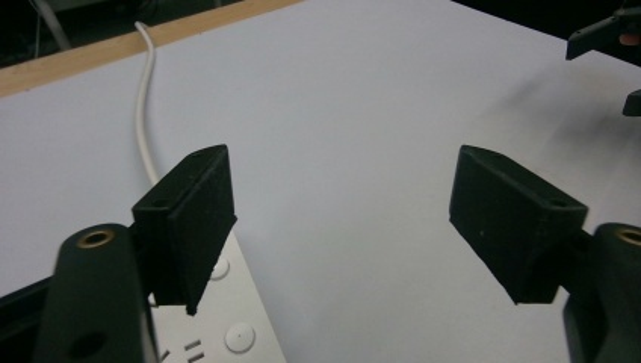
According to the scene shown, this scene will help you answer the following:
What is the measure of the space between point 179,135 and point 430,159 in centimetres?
23.8

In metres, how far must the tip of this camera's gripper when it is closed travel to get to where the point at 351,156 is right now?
0.197

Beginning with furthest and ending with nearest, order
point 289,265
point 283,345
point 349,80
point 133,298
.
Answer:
point 349,80
point 289,265
point 283,345
point 133,298

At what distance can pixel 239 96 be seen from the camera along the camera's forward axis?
14.07 inches

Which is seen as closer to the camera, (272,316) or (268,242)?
(272,316)

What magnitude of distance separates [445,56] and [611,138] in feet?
0.688

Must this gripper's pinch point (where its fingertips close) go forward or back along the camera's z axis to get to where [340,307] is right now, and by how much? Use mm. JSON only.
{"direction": "forward", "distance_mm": 103}

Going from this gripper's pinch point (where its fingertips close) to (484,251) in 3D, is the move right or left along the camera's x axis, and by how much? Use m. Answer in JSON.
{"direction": "right", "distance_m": 0.041}

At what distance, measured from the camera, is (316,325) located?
0.202 meters

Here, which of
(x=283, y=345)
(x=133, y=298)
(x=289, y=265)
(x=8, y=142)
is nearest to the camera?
(x=133, y=298)

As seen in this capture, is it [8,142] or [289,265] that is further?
[8,142]

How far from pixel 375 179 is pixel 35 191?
27.6cm

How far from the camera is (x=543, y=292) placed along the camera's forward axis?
0.078 m

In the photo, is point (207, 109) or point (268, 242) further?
point (207, 109)

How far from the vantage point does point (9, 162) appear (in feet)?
0.907

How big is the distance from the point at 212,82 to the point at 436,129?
0.251 meters

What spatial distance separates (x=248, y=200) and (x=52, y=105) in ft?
0.796

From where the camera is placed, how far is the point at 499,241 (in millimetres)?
86

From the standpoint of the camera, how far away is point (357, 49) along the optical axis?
443 millimetres

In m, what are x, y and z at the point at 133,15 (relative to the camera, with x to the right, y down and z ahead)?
(-1.058, -0.939, 1.841)

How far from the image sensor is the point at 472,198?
9.6 cm

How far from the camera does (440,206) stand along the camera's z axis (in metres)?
0.269

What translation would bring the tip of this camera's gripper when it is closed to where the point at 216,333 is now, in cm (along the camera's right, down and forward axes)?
(-5.8, 8.2, 6.0)

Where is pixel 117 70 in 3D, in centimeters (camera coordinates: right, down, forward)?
(-23.5, -12.9, 37.6)

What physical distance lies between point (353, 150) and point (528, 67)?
0.301 meters

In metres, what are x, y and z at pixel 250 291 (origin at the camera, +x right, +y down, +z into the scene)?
(-0.039, 0.061, 0.183)

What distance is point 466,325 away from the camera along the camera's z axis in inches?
8.12
